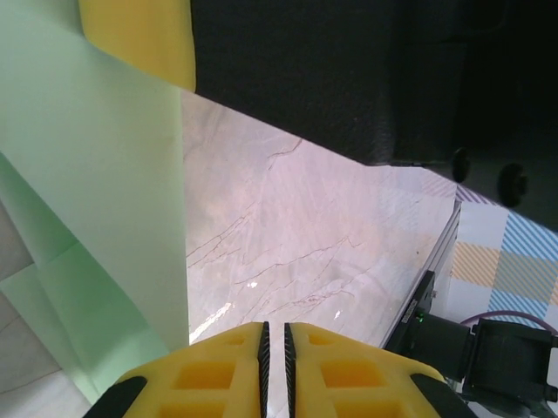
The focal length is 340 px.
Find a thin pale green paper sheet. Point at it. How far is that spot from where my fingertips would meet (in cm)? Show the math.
Where the fingertips would meet: pixel (276, 339), depth: about 9.3 cm
Thin pale green paper sheet: pixel (91, 135), depth: about 8.1 cm
Forward = object depth - fingertip depth = 8.1 - 9.3 = -1.2 cm
Right of the fingertips: about -4.4 cm
Down from the fingertips: about -5.3 cm
Straight-line distance = sqrt(forward^2 + right^2 + down^2) = sqrt((-1.2)^2 + (-4.4)^2 + (-5.3)^2) = 7.0 cm
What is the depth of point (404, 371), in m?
0.06
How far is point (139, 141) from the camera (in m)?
0.09
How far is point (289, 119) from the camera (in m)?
0.05
